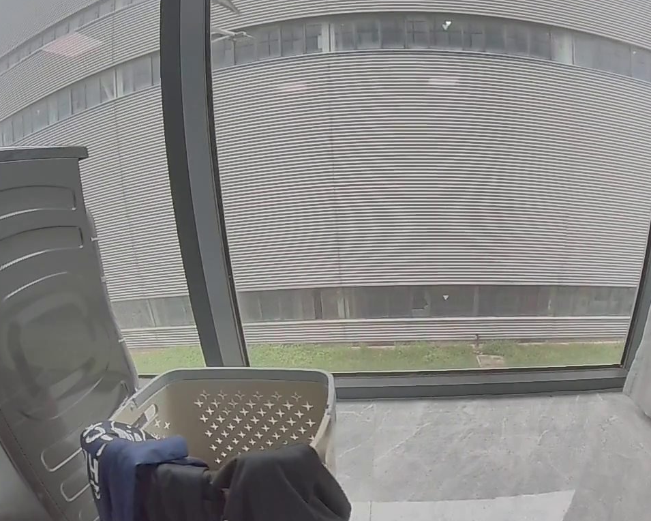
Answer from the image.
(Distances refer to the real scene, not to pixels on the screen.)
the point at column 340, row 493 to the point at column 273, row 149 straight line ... 0.95 m
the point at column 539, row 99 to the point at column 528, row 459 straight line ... 1.04 m
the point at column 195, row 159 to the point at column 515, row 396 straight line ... 1.24 m
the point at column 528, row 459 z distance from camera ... 0.73 m
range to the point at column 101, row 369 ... 0.74 m
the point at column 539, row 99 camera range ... 0.94 m
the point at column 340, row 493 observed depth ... 0.44 m
